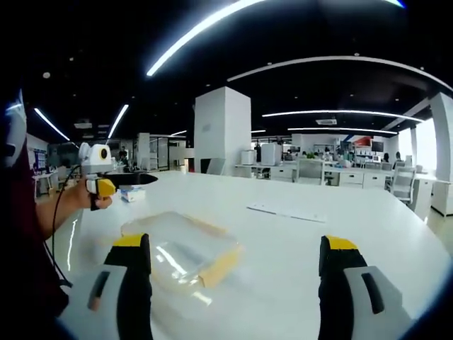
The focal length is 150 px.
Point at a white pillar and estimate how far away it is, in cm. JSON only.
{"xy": [222, 131], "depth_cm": 322.1}
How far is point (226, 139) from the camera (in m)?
3.225
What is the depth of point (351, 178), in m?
1.781
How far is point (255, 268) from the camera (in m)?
0.235
